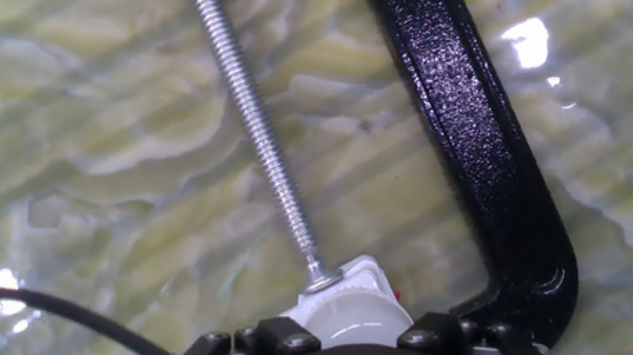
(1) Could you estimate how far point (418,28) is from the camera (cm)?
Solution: 31.7 centimetres
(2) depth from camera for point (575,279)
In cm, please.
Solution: 31.7 centimetres
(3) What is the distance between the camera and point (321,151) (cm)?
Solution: 33.5 centimetres
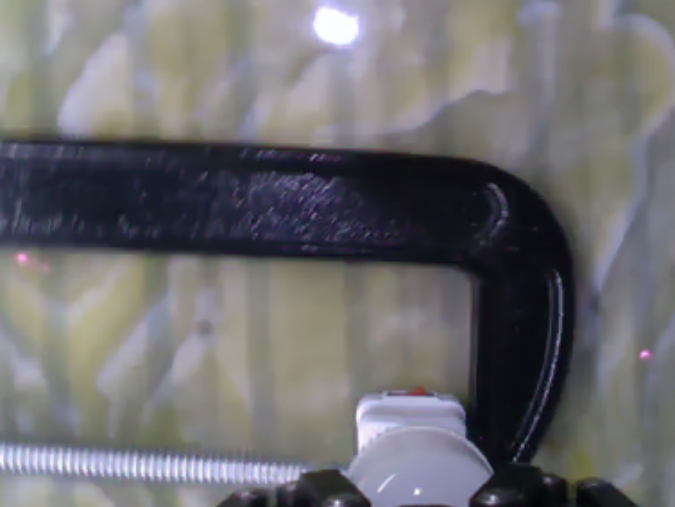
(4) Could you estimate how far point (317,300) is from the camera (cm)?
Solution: 32.8 centimetres
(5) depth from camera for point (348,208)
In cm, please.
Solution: 31.4 centimetres
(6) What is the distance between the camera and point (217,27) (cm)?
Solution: 33.1 centimetres
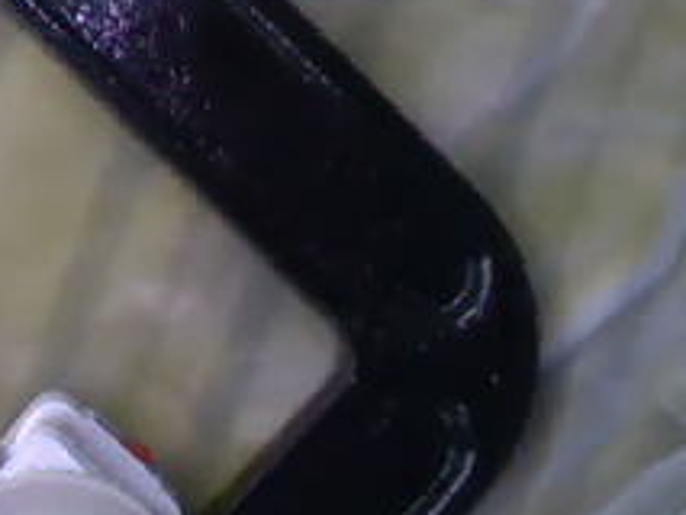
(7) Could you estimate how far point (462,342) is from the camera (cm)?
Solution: 32.7 centimetres
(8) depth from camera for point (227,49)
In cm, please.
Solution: 31.5 centimetres
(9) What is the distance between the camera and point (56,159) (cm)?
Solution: 32.5 centimetres
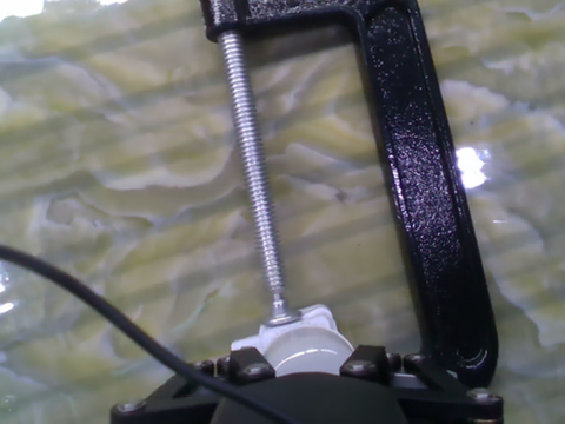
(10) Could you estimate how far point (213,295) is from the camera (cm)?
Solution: 33.1 centimetres
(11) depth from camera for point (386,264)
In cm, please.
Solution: 32.9 centimetres
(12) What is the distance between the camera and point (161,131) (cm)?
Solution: 33.6 centimetres
